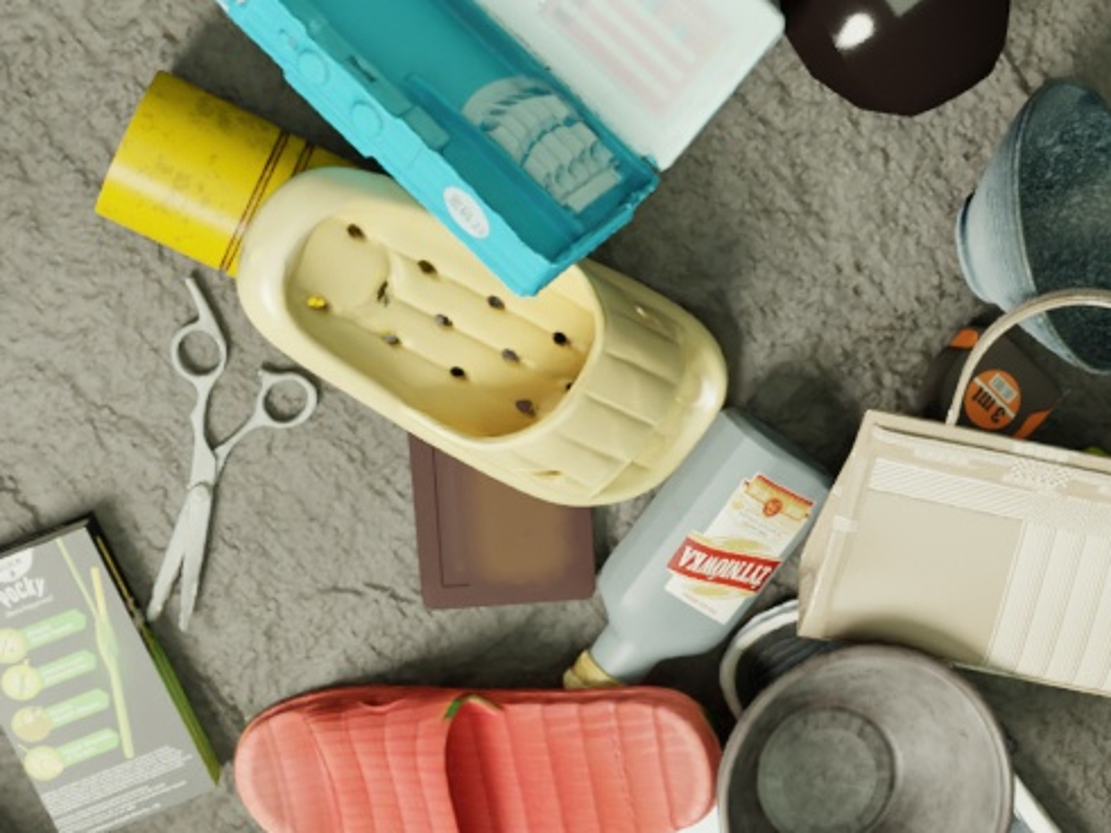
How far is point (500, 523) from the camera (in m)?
1.002
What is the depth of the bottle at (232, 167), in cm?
93.1
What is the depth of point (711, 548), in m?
0.992
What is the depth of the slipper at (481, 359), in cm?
91.5
